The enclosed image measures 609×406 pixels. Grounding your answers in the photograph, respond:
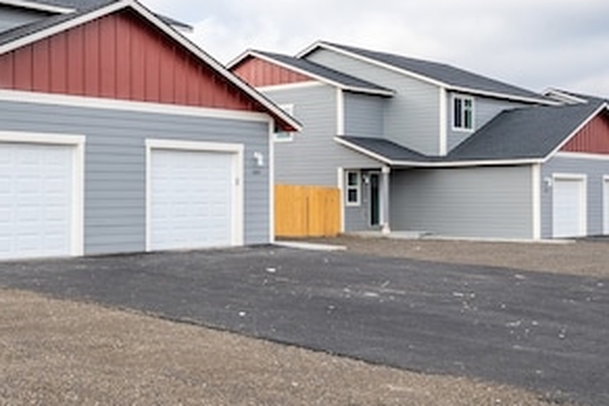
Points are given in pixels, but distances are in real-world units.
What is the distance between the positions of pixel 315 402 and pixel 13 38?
11.3m

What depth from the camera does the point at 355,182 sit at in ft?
104

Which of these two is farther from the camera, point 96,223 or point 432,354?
point 96,223

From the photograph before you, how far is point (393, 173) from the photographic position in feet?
108

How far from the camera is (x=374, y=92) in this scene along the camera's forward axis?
32.4 metres

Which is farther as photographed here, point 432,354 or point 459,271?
point 459,271

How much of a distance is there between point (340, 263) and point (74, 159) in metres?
5.67

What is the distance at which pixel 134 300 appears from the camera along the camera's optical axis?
34.8ft

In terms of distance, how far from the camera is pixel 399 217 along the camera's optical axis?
32817 millimetres

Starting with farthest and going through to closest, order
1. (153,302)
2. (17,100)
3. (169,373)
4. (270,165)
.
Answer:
(270,165), (17,100), (153,302), (169,373)

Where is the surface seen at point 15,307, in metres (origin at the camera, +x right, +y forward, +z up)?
(-3.51, 9.63, -1.28)

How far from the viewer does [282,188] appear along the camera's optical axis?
2778cm

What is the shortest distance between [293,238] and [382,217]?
5832 mm

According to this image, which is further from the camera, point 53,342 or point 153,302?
point 153,302

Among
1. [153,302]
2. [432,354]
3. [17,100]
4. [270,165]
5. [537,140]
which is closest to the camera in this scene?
[432,354]

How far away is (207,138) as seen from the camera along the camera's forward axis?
18.5 metres

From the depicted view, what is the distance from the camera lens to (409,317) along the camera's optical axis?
10.4 metres

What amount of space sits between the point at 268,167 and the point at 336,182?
37.6 feet

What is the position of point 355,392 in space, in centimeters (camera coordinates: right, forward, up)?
(37, 640, -144)

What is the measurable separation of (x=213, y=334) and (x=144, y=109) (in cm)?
955

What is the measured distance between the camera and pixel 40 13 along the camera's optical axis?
65.4 ft

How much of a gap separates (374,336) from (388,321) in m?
1.04

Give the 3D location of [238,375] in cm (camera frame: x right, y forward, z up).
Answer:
(-54, 667, -140)
